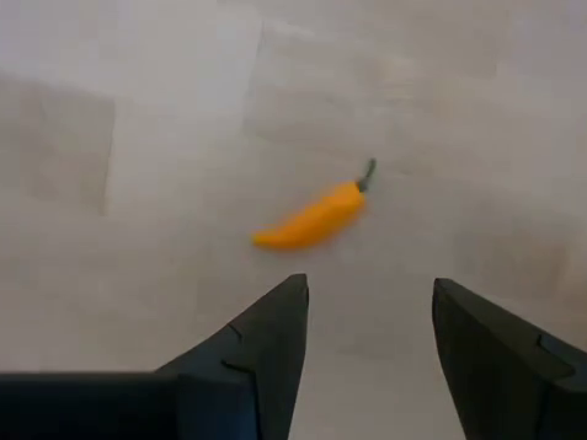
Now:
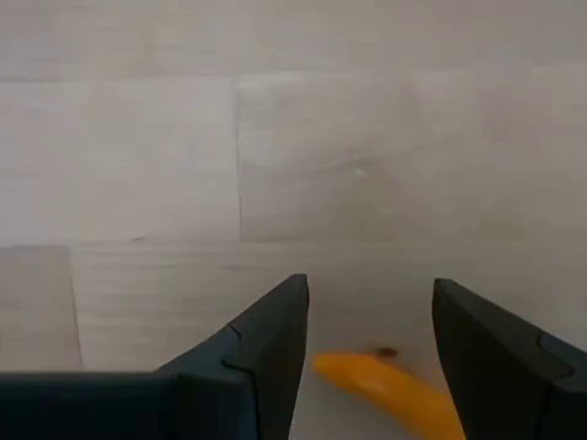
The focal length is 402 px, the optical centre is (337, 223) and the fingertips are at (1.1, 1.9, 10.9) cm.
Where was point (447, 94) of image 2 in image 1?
[401, 74]
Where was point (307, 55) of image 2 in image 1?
[316, 20]
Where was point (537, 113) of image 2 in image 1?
[454, 102]
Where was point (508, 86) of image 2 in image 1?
[441, 80]
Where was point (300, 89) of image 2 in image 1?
[307, 42]
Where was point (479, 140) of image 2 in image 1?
[414, 110]
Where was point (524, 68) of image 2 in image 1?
[454, 71]
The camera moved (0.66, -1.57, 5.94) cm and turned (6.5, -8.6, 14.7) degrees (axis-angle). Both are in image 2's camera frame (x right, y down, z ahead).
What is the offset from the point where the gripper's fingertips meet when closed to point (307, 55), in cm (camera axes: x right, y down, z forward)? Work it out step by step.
Match in image 1: (316, 20)
Lens distortion: small
Corrected for the turn = (316, 20) rotated by (-6.5, 8.6, -14.7) degrees = (333, 79)
Parallax in x = 333 − 307 = 26 px
Pixels from centre = 333 − 337 = -4 px
Depth = (focal length × move right − pixels from centre × move ahead) / parallax = (402 × 0.66 − (-4) × 5.94) / 26 = (265.32 − (-23.76)) / 26 = 289.08 / 26 = 11.1 cm
Right of the camera = (x − centre x) × depth / focal length = (307 − 337) × 11.1 / 402 = -0.8 cm
Down from the camera = (y − centre y) × depth / focal length = (55 − 223) × 11.1 / 402 = -4.6 cm
From the fingertips = (right, down, depth) − fingertips = (-0.8, -4.6, 11.1) − (1.1, 1.9, 10.9) = (-1.9, -6.5, 0.2) cm
Is that point where the fingertips would close? no
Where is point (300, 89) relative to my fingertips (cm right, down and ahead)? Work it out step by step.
Match in image 1: (307, 42)
Lens distortion: small
Corrected for the turn = (307, 42) rotated by (-6.5, 8.6, -14.7) degrees = (330, 100)
Parallax in x = 330 − 300 = 30 px
Pixels from centre = 330 − 337 = -7 px
Depth = (focal length × move right − pixels from centre × move ahead) / parallax = (402 × 0.66 − (-7) × 5.94) / 30 = (265.32 − (-41.58)) / 30 = 306.9 / 30 = 10.2 cm
Right of the camera = (x − centre x) × depth / focal length = (300 − 337) × 10.2 / 402 = -0.9 cm
Down from the camera = (y − centre y) × depth / focal length = (89 − 223) × 10.2 / 402 = -3.4 cm
From the fingertips = (right, down, depth) − fingertips = (-0.9, -3.4, 10.2) − (1.1, 1.9, 10.9) = (-2.0, -5.3, -0.7) cm
Is that point where the fingertips would close? no
